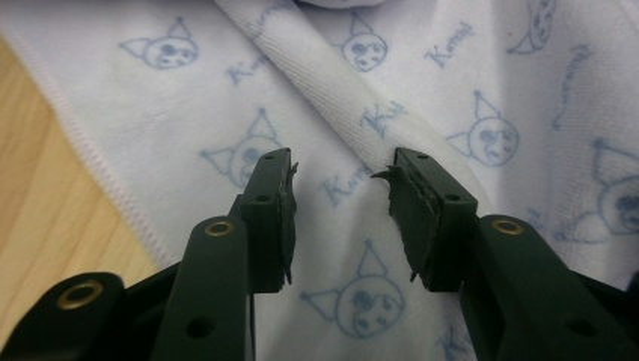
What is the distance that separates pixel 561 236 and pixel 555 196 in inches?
0.53

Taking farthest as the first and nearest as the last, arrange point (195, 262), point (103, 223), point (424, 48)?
point (424, 48) → point (103, 223) → point (195, 262)

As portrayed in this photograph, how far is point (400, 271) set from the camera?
0.318 ft

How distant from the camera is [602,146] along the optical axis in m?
0.10

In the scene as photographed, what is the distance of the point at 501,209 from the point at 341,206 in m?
0.05

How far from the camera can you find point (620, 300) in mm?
60

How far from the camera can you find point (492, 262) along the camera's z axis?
0.207ft

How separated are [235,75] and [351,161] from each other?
0.06 metres

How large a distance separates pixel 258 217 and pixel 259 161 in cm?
2.5

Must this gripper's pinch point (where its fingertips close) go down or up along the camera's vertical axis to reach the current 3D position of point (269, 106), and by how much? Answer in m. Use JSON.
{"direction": "up", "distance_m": 0.030}

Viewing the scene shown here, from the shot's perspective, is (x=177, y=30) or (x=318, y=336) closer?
(x=318, y=336)

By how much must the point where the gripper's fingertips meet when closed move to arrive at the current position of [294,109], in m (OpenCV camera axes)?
(-0.019, -0.029, 0.010)

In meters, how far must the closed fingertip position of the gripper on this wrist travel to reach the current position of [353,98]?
0.03

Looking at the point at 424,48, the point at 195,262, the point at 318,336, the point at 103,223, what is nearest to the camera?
the point at 195,262

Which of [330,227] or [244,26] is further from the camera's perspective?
[244,26]

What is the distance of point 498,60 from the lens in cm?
13.3

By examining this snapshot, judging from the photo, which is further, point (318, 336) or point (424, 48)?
point (424, 48)

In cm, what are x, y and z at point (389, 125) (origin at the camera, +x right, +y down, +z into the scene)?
(2.4, -1.9, 11.2)

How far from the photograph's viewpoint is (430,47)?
0.14m

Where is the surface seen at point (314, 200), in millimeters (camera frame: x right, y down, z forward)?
(-2, 6, 105)

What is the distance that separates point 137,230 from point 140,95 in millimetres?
52

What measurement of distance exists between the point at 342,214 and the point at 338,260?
1.5 cm

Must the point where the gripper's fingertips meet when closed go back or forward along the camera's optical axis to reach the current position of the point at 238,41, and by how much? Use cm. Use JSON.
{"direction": "forward", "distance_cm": 2.2}

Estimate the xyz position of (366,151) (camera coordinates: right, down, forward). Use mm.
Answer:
(16, -10, 108)

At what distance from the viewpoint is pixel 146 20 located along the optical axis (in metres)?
0.13

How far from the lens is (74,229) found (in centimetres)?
11.2

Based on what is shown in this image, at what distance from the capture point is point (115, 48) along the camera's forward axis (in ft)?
0.42
